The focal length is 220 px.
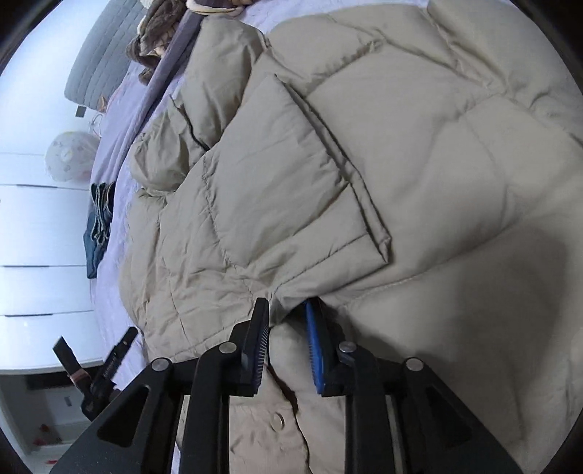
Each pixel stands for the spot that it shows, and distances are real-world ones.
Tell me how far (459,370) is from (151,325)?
1.000 feet

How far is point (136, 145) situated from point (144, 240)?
128 millimetres

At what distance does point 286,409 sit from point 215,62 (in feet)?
0.913

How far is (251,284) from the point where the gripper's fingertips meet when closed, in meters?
0.032

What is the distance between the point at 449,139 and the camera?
0.242 feet

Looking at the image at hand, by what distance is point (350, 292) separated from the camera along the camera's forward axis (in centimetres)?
10.8

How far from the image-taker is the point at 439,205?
0.080m

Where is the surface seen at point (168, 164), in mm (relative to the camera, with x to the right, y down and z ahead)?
(-120, -85, 198)

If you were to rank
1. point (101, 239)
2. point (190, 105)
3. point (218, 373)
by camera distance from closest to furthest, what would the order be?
point (218, 373) < point (190, 105) < point (101, 239)

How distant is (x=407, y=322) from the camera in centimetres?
8.4

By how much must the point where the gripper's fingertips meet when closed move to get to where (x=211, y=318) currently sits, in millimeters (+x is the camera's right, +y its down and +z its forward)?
(-61, 21, 39)

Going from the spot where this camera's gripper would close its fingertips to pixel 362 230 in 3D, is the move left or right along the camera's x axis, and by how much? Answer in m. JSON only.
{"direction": "right", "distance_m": 0.036}

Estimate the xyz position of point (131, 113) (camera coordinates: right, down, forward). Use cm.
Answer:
(-45.4, -39.5, 45.5)

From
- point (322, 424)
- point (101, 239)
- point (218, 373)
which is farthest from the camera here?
point (101, 239)

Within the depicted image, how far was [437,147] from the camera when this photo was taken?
7.9cm

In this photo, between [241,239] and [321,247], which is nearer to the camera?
[321,247]

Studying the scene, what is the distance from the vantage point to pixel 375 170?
100 millimetres

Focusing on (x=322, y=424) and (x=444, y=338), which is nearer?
(x=444, y=338)

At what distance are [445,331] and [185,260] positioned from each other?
0.632 feet

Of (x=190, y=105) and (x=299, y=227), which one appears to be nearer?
(x=299, y=227)

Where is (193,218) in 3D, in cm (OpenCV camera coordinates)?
(-7.6, -2.4, 17.4)

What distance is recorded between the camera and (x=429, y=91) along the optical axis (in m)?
0.076

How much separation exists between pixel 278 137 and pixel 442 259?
0.352ft

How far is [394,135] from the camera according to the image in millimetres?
92

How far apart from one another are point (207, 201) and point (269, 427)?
182 millimetres

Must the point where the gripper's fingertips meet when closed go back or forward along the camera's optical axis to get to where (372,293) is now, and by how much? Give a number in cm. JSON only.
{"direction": "back", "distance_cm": 2.9}

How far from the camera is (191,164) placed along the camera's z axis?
201 mm
